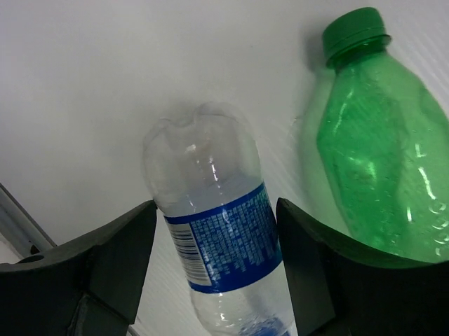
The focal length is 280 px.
**Question:** Along the approach vector, what's the offset from the TCP to the green bottle seen at 382,141?
Options: 4.6 centimeters | 2.1 centimeters | 10.2 centimeters | 1.0 centimeters
**Answer:** 1.0 centimeters

**Question:** Under 2 centimeters from my fingertips to the blue label seen at 226,244?
Options: No | Yes
**Answer:** No

**Question:** Left/right offset of the green bottle seen at 382,141 with respect to the end effector?
Options: 7.7 centimeters to the left | 7.7 centimeters to the right
**Answer:** 7.7 centimeters to the right

